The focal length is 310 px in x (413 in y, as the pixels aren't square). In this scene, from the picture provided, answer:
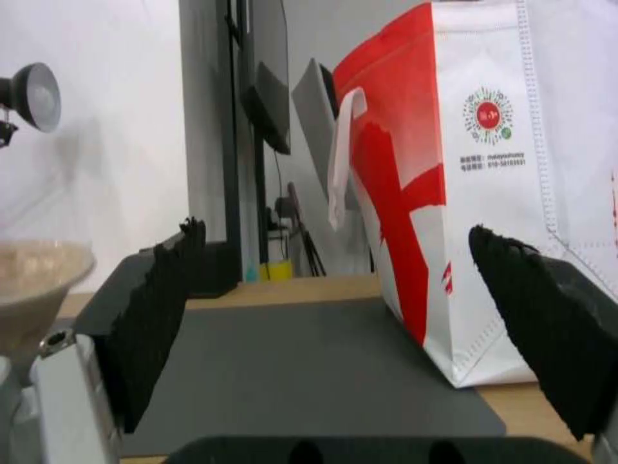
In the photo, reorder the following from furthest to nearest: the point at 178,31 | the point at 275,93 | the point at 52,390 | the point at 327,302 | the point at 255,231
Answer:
the point at 255,231 → the point at 275,93 → the point at 178,31 → the point at 327,302 → the point at 52,390

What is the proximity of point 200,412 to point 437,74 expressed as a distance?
1.085 feet

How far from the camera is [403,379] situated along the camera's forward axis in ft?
1.011

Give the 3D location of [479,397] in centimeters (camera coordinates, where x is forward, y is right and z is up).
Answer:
(27.0, 14.7, -10.7)

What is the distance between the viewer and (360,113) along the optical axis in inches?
14.29

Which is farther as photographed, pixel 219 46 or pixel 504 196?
pixel 219 46

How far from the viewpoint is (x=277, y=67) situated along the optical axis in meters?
1.223

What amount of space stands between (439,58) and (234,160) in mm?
766

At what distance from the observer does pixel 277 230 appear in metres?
2.101

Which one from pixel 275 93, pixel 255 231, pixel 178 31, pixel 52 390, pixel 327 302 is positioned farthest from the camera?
pixel 255 231

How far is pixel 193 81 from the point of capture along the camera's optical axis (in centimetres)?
94.7

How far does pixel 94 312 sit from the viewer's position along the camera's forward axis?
7.8cm

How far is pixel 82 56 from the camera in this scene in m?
0.893

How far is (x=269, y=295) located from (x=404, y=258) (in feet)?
1.390

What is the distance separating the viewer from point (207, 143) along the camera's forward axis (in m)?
1.024

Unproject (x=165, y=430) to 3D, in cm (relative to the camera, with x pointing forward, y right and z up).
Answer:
(27.4, -12.8, -13.1)

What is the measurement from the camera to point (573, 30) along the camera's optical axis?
0.286 meters

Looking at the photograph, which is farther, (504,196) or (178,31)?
(178,31)

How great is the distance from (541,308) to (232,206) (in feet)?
3.099

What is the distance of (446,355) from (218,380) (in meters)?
0.240

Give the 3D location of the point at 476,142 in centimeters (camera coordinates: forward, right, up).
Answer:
(28.8, 15.4, 6.3)

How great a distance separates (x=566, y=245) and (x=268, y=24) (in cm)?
102.3

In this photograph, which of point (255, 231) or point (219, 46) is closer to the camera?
point (219, 46)
